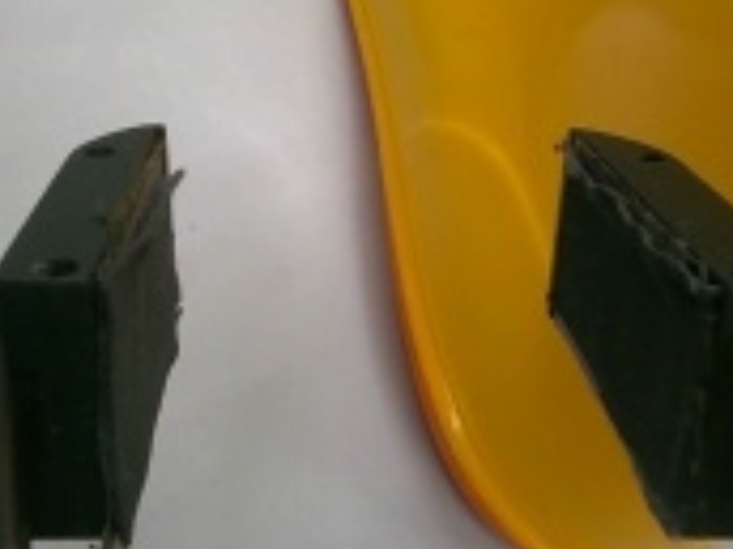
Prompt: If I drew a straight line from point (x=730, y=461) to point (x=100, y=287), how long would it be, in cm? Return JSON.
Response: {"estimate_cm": 5.7}

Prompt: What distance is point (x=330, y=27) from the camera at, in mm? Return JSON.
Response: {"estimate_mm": 211}

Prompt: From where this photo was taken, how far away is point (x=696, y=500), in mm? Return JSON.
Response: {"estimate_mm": 86}

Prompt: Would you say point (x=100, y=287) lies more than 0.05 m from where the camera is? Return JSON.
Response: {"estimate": true}

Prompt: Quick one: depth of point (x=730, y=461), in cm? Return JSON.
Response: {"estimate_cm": 8.4}

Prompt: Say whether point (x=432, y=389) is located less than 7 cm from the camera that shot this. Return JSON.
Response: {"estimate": false}

